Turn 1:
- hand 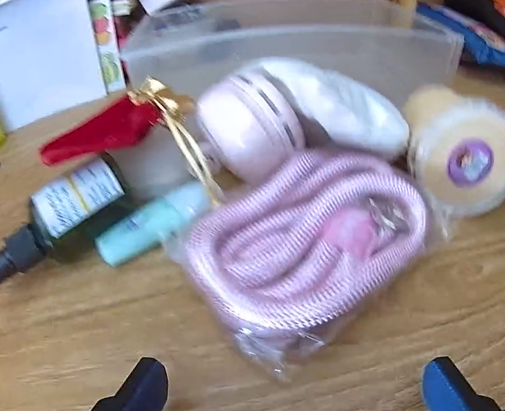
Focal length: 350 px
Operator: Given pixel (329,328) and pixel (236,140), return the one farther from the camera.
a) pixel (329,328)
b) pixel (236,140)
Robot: b) pixel (236,140)
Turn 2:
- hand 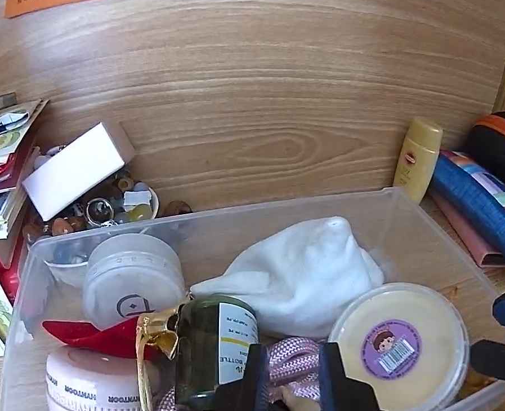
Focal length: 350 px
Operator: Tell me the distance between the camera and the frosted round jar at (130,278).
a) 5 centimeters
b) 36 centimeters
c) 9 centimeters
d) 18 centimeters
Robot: d) 18 centimeters
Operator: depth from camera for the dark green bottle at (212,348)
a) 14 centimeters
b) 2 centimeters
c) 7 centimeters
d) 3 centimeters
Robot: a) 14 centimeters
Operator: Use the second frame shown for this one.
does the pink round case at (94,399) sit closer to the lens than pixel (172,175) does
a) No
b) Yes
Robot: b) Yes
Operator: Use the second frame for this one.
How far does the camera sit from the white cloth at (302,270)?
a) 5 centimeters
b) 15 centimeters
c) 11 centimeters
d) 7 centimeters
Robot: b) 15 centimeters
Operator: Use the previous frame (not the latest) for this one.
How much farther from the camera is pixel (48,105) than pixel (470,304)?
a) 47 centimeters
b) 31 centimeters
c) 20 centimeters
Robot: c) 20 centimeters
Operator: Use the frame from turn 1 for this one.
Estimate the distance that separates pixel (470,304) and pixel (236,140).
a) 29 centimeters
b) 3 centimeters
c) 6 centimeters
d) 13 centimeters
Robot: d) 13 centimeters
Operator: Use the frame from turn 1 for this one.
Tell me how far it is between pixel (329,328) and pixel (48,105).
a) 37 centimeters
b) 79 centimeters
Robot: a) 37 centimeters
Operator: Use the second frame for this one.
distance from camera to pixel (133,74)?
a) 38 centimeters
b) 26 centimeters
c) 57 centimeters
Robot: b) 26 centimeters
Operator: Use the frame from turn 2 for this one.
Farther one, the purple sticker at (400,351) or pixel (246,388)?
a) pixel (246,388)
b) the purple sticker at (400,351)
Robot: b) the purple sticker at (400,351)
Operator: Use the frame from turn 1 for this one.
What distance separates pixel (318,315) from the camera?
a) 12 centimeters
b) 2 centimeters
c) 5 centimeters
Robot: a) 12 centimeters
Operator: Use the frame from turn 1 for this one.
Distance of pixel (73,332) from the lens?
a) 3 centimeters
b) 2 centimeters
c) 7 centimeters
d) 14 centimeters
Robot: d) 14 centimeters
